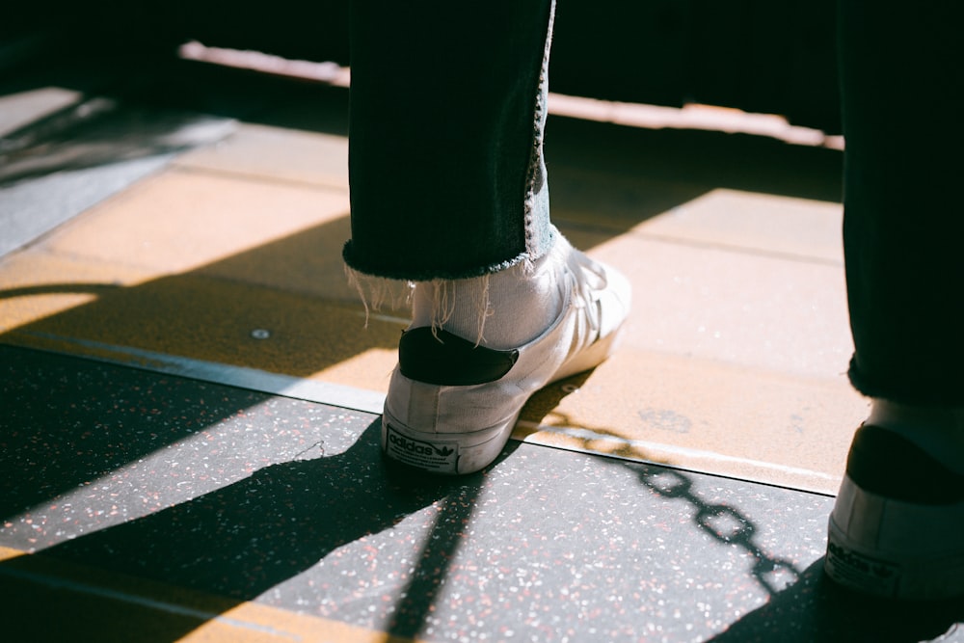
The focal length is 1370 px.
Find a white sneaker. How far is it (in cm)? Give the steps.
Position in the image: (490, 382)
Opposite edges: (384, 449), (629, 283)
Apparent span = sqrt((629 - 384)**2 + (449 - 283)**2) = 296 px
True span ~ 19.8 cm
Distance = focal length * true span / apparent span = 1370 * 19.8 / 296 = 91.6 cm
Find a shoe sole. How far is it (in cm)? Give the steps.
Position in the image: (474, 441)
Opposite edges: (401, 462), (621, 336)
Apparent span = sqrt((621 - 401)**2 + (462 - 336)**2) = 254 px
True span ~ 17.0 cm
Distance = focal length * true span / apparent span = 1370 * 17.0 / 254 = 91.7 cm
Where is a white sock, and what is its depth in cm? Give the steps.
Position in the image: (496, 301)
Opposite edges: (412, 322), (562, 287)
Apparent span = sqrt((562 - 412)**2 + (322 - 287)**2) = 154 px
True span ~ 10.1 cm
Distance = focal length * true span / apparent span = 1370 * 10.1 / 154 = 89.9 cm
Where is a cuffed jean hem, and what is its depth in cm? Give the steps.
Position in the image: (530, 254)
Opposite edges: (349, 272), (551, 247)
Apparent span = sqrt((551 - 349)**2 + (272 - 247)**2) = 204 px
True span ~ 12.8 cm
Distance = focal length * true span / apparent span = 1370 * 12.8 / 204 = 86.0 cm
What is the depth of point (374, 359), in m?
1.075
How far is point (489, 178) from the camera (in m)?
0.834
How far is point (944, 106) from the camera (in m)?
0.728
